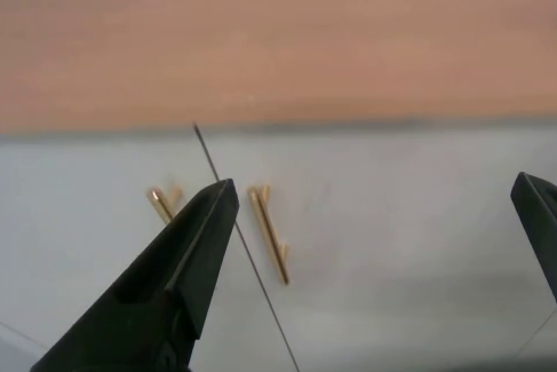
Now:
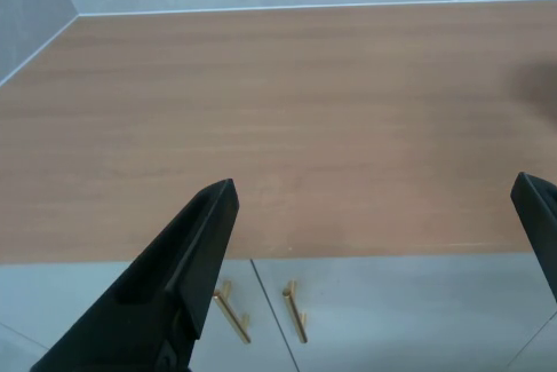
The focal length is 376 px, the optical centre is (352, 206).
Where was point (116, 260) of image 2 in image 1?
out of view
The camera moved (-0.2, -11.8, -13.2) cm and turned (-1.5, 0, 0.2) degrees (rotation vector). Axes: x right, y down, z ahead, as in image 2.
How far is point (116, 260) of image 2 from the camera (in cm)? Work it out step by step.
Same point in image 1: out of view, so can't triangulate
Depth ≈ 33.0 cm
